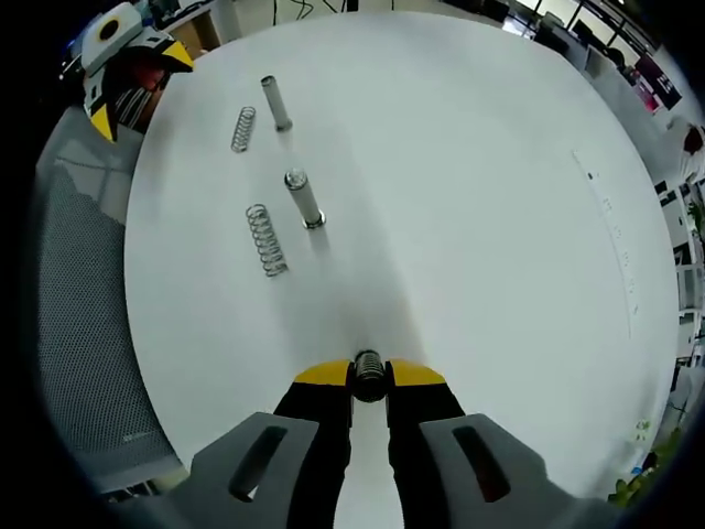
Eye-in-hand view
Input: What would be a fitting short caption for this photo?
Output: Robot gripper over a white table
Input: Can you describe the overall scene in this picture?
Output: A wide-angle view looks down on a large white table in what appears to be an office. A gripper with yellow-tipped fingers holds a small dark object at the bottom, while two coiled metal pieces and two upright metal cylinders sit toward the upper left. A mesh chair is at the left, and another yellow-tipped gripper shows in the top left corner.
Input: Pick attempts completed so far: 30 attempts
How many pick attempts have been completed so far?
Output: 30 attempts have been completed so far.
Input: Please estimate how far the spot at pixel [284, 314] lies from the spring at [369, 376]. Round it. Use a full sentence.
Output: The spring at [369, 376] lies at a distance from the spot at pixel [284, 314] of about 7 centimetres.
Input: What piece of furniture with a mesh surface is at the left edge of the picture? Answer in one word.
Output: Chair
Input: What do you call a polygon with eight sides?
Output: An octagon
